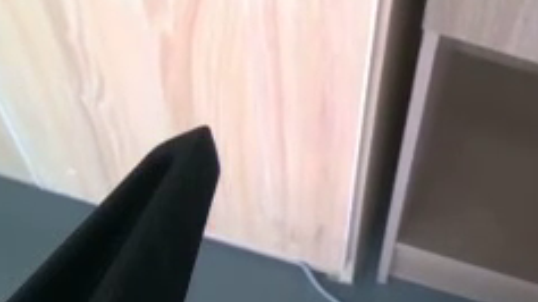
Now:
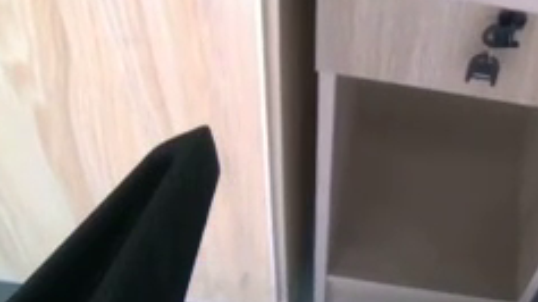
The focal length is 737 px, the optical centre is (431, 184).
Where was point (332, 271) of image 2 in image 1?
[401, 238]
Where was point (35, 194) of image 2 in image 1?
[144, 119]
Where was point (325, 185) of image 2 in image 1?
[410, 147]
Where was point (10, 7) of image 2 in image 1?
out of view
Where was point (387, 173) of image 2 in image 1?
[464, 156]
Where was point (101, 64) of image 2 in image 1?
out of view
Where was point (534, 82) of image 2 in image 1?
out of view
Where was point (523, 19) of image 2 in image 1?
out of view
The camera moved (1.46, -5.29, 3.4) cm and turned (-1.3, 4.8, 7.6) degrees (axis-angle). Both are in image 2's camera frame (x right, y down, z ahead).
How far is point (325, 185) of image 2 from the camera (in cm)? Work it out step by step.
Same point in image 1: (410, 147)
Lens distortion: small
Corrected for the turn = (410, 147) rotated by (1.3, -4.8, -7.6) degrees = (342, 137)
Parallax in y = 137 - 185 = -48 px
Pixels from centre = 137 - 184 = -47 px
Depth = (focal length * move down - pixels from centre * move ahead) / parallax = (737 * (-5.29) - (-47) * 3.4) / (-48) = (-3898.73 - (-159.8)) / (-48) = -3738.93 / (-48) = 77.9 cm
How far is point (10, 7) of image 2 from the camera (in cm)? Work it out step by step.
Same point in image 1: out of view, so can't triangulate
Depth ~ 56.1 cm
